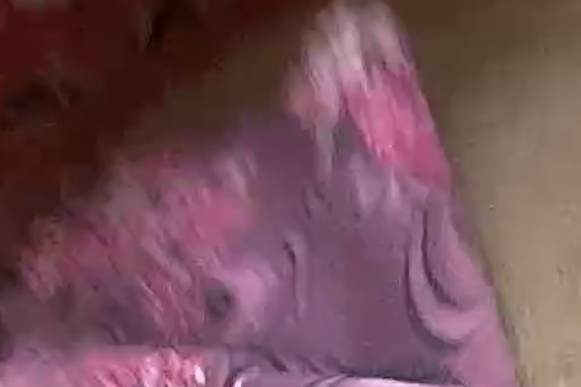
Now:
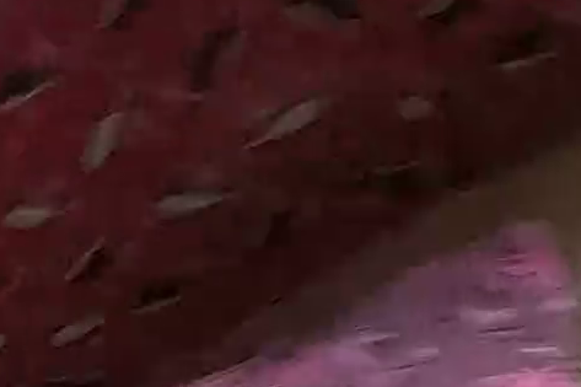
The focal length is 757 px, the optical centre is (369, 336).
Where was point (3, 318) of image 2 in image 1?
out of view
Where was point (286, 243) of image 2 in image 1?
[183, 31]
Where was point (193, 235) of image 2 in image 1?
[61, 29]
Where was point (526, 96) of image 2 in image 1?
out of view
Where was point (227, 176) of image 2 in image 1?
out of view
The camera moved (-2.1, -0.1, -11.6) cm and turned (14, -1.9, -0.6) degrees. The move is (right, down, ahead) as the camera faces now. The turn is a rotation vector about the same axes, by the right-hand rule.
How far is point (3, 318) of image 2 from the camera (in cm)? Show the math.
In image 1: out of view, so can't triangulate
Depth: about 48.5 cm
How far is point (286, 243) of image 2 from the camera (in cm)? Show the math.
In image 1: (183, 31)
Lens distortion: too large to triangulate
Depth: about 44.4 cm
